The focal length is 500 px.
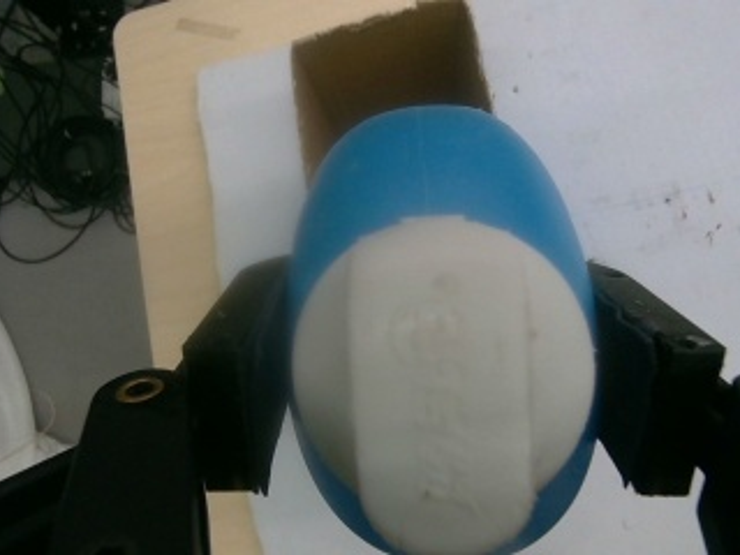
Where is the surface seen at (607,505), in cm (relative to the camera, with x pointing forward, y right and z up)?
(36.8, 17.7, -17.0)

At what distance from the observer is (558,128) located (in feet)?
1.329

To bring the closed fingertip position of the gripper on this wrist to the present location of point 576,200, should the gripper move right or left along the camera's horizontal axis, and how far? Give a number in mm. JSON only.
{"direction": "right", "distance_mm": 153}

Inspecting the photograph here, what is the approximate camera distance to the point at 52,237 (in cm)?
124.1

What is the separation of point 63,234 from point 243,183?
39.73 inches

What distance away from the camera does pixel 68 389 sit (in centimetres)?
118.9

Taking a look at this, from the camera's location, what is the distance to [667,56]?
398mm

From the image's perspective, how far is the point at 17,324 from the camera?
123.5 centimetres

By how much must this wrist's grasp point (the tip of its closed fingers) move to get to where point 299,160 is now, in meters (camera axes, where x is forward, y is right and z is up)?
(0.332, -0.074, 0.111)

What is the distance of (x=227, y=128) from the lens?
462mm

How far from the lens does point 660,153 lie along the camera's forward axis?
390 millimetres

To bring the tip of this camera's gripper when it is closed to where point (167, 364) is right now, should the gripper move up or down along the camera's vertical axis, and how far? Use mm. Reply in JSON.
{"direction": "down", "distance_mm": 71}

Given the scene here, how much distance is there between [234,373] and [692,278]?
40.4 centimetres

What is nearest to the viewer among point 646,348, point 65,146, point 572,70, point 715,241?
point 646,348

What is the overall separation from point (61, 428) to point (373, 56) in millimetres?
1242

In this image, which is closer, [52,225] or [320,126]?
[320,126]

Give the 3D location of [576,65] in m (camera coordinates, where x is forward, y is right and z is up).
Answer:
(0.408, 0.171, 0.174)

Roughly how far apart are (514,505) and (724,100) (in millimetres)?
451

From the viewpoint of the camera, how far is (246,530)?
1.366ft

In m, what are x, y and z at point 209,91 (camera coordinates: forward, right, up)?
(0.470, -0.150, 0.174)

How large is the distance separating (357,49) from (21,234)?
1300 millimetres

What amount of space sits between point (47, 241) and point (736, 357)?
1.389m

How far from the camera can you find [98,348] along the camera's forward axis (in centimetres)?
118.9

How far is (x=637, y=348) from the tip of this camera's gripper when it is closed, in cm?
4.8

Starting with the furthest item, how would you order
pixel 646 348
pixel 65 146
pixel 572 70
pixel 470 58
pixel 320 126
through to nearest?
1. pixel 65 146
2. pixel 572 70
3. pixel 320 126
4. pixel 470 58
5. pixel 646 348

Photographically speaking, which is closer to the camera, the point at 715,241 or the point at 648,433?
the point at 648,433
